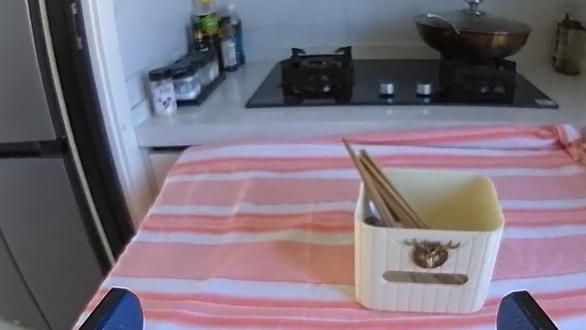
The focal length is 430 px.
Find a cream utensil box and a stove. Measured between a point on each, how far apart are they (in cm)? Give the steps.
Cream utensil box: at (441, 268), depth ≈ 43.6 cm
Stove: at (330, 78), depth ≈ 107.7 cm
Difference across the image ≈ 35.9 cm
Depth difference = 107.7 − 43.6 = 64.1 cm
Straight-line distance = √(difference across the image² + depth difference²) = √(35.9² + 64.1²) = 73.5 cm
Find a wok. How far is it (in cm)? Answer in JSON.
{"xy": [467, 35], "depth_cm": 92.1}
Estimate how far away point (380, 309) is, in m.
0.483
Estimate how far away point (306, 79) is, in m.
1.073
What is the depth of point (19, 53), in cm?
79.0
